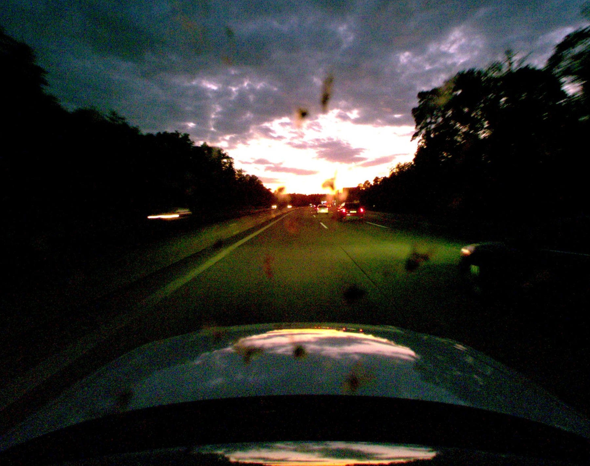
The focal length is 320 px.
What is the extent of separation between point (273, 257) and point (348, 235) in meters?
6.94

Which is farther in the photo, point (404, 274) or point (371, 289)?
point (404, 274)

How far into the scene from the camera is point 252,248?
11632mm

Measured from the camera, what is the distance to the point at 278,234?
1715 cm

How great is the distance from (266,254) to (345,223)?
15658mm

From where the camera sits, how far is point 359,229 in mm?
19281

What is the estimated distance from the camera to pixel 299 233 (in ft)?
57.2

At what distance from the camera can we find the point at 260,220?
26408mm

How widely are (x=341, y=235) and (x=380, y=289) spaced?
974cm

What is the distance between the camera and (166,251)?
8.52 metres

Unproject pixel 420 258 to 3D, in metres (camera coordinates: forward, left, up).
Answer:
(9.12, -3.56, -0.69)

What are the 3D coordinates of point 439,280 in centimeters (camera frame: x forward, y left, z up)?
(650, -290, -93)

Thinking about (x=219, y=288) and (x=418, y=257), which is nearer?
(x=219, y=288)

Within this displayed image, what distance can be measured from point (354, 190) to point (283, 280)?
40.6 metres

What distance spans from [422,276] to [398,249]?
3.94m

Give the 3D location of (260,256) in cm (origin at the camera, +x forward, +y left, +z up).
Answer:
(969, 102, -68)

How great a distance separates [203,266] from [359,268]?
3900mm

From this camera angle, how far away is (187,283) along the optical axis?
21.4 ft

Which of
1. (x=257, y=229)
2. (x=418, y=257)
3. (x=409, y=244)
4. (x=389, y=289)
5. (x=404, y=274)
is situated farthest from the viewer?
(x=257, y=229)

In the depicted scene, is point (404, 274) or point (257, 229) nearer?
point (404, 274)

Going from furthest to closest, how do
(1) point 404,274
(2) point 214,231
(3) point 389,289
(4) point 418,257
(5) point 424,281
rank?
(2) point 214,231 > (4) point 418,257 > (1) point 404,274 > (5) point 424,281 > (3) point 389,289

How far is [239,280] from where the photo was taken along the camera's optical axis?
21.7 feet

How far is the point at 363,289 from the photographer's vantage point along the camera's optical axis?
5851 millimetres
